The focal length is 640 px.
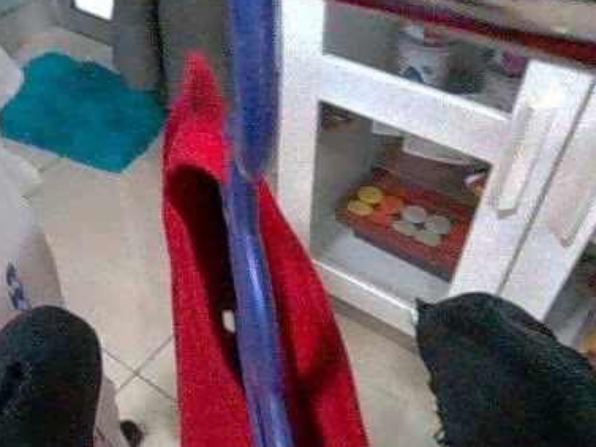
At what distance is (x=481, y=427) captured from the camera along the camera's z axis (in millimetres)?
87

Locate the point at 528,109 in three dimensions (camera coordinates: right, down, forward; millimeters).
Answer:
(232, -114, 696)

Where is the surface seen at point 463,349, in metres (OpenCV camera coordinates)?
(0.023, 0.018, 0.093)

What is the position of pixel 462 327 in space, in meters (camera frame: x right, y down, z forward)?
(0.024, 0.015, 0.095)

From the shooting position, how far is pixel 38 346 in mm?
81

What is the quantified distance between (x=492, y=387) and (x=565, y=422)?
0.50 inches

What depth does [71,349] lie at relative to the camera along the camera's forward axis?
3.37 inches

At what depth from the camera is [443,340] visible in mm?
98

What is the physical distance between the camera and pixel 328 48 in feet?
2.648

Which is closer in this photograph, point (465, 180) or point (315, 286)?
point (315, 286)

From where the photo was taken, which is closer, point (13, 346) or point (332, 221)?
point (13, 346)

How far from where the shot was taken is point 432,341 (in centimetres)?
10.1

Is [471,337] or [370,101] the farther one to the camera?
[370,101]

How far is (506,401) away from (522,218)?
29.27 inches

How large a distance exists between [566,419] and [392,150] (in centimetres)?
87.0

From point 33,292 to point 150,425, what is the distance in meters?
0.610

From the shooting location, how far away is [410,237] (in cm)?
109.6

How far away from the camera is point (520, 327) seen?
0.090 m

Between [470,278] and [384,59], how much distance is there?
0.311m

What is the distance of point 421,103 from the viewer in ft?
2.573
